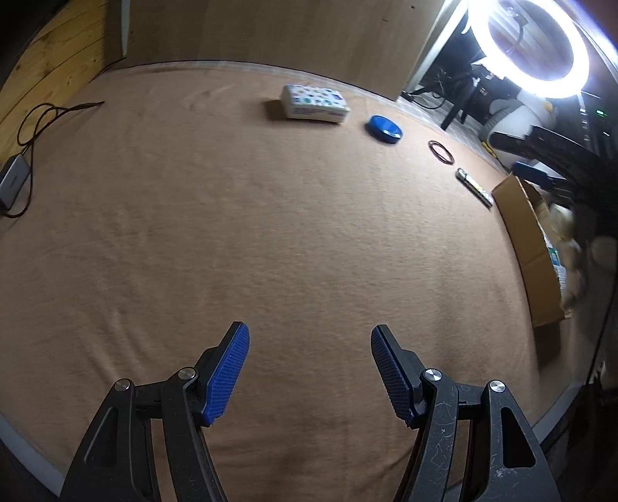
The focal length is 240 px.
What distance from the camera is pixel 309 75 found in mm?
342

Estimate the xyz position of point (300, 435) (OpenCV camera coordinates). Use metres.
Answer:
(-0.006, 0.119, 0.132)

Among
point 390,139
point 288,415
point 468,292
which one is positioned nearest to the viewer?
point 288,415

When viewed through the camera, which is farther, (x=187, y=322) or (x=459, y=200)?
(x=459, y=200)

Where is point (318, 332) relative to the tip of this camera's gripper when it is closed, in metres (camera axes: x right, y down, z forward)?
(0.006, 0.016, 0.036)

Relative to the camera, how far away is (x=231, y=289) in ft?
0.531

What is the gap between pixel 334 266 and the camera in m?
0.191

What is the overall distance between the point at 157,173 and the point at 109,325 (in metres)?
0.142

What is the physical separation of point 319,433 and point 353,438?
0.028 metres

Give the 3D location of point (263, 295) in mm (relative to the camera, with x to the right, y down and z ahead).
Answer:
(-33, 24, 167)

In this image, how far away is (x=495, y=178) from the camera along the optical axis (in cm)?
39.4

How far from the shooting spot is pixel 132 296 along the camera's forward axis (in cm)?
13.7

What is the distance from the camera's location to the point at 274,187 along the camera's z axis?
0.207 m

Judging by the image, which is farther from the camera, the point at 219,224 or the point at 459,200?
the point at 459,200

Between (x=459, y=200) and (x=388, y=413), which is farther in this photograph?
(x=459, y=200)

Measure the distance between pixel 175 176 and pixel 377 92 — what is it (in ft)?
1.351

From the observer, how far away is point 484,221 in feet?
0.969

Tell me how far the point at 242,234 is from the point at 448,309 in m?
0.205

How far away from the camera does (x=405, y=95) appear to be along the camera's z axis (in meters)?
0.413

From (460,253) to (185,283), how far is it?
28.6 cm

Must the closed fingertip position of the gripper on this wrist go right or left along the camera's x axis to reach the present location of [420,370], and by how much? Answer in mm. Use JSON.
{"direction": "right", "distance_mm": 42}

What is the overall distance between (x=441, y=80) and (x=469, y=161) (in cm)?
22.3

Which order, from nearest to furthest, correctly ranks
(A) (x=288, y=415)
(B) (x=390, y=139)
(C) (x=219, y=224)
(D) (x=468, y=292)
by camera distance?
(A) (x=288, y=415) < (C) (x=219, y=224) < (D) (x=468, y=292) < (B) (x=390, y=139)

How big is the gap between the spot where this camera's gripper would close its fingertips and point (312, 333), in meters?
0.038

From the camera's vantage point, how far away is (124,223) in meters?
0.155

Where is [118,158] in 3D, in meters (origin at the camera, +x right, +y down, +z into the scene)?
(-0.206, -0.111, 0.175)

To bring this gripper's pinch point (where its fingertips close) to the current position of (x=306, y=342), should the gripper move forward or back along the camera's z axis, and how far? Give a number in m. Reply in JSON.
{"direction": "forward", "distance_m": 0.031}
